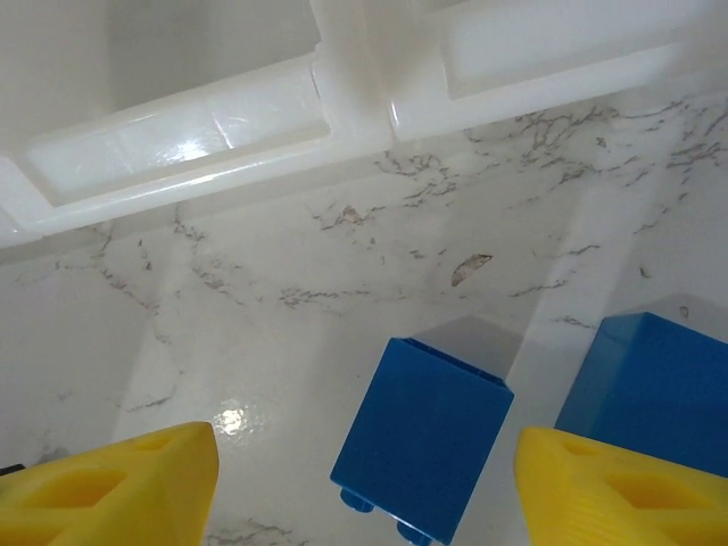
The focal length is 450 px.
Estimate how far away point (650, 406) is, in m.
0.094
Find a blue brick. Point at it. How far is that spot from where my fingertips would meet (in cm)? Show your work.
Where the fingertips would meet: at (366, 449), depth ≈ 9.3 cm
Blue brick: at (421, 455), depth ≈ 10.4 cm
Forward = object depth − fingertip depth = 10.4 − 9.3 = 1.1 cm
Right of the fingertips ≈ 1.3 cm
Down from the fingertips ≈ 0.6 cm
Total distance = √(forward² + right² + down²) = √(1.1² + 1.3² + 0.6²) = 1.8 cm
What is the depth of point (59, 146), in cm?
12.5
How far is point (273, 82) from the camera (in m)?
0.109
